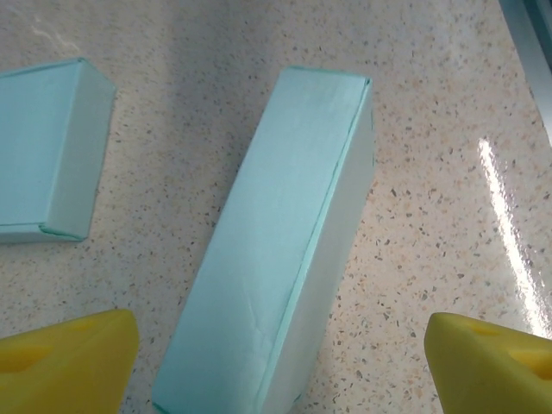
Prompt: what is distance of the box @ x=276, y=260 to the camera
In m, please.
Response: 0.127

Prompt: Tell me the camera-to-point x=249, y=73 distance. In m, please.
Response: 0.284

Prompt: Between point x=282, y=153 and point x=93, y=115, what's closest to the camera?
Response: point x=282, y=153

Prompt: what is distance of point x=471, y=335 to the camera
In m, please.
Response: 0.074

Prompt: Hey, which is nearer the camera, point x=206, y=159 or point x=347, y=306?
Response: point x=347, y=306

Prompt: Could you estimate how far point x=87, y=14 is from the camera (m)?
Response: 0.367

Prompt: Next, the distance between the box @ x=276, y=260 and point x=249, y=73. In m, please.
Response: 0.207

